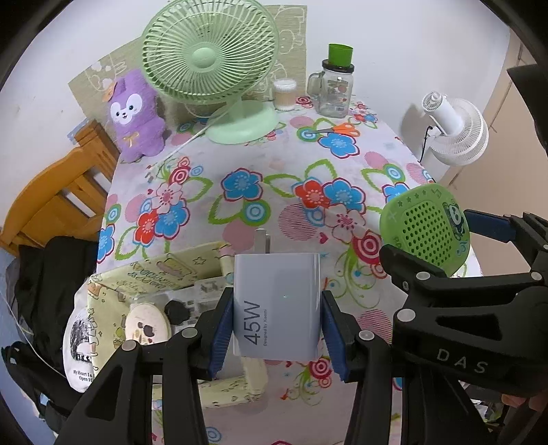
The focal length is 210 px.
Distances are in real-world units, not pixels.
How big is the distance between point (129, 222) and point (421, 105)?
104.4 cm

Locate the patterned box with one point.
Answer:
(161, 270)

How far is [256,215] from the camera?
1.063 feet

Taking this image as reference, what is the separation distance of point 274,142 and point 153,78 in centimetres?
27.2

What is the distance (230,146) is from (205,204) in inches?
6.00

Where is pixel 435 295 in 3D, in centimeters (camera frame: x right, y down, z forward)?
(6.6, 2.3, 6.6)

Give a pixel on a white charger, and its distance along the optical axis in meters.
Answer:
(276, 305), 0.100 meters

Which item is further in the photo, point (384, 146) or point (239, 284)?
point (384, 146)

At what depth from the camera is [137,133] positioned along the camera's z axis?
35.1 centimetres

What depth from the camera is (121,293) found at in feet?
0.745

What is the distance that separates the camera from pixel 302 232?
0.308 metres

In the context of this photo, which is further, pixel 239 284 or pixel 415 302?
pixel 239 284

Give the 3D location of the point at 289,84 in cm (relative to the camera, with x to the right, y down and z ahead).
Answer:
(3.1, -36.6, 39.6)

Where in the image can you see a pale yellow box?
(113, 291)

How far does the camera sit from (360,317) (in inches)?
9.83

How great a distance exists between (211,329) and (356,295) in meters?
0.232

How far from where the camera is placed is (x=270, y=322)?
0.098 meters

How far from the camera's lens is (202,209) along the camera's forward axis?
33.5cm

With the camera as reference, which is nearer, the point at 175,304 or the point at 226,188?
the point at 175,304

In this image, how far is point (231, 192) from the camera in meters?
0.348
